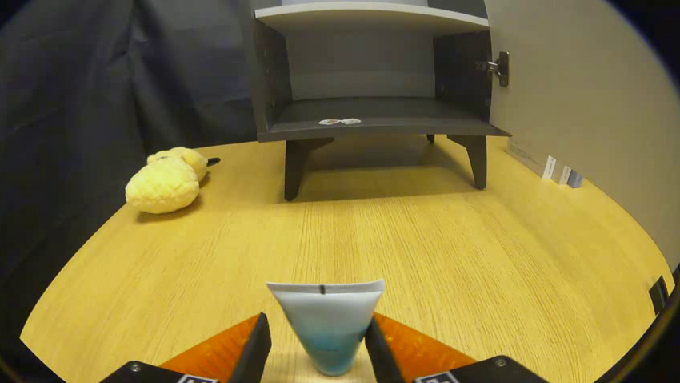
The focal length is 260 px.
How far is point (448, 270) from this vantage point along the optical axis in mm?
242

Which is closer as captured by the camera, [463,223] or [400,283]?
[400,283]

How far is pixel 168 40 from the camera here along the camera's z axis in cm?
60.6

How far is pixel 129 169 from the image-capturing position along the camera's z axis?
661 mm

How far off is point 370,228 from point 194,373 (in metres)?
0.269

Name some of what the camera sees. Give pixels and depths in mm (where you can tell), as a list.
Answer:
- dark grey cabinet [370, 30]: 414 mm
- yellow plush toy [167, 181]: 361 mm
- hinge [498, 68]: 275 mm
- black cloth wall [66, 110]
- wooden table [442, 255]: 264 mm

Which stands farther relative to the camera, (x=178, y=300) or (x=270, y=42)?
(x=270, y=42)

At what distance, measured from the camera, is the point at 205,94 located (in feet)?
2.403

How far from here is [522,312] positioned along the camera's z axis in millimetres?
176

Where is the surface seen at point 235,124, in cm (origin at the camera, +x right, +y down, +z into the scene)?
(-34.1, -26.0, 79.8)

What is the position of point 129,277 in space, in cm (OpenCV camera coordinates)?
(-26.1, 11.9, 23.1)

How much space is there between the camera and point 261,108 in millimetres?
305

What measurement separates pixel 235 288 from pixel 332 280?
0.099m

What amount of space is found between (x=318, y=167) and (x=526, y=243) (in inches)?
15.20

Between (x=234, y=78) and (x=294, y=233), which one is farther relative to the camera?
(x=234, y=78)

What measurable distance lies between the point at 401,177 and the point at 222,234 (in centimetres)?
30.6

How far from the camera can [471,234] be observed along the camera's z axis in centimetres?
29.2

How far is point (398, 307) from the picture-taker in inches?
8.12
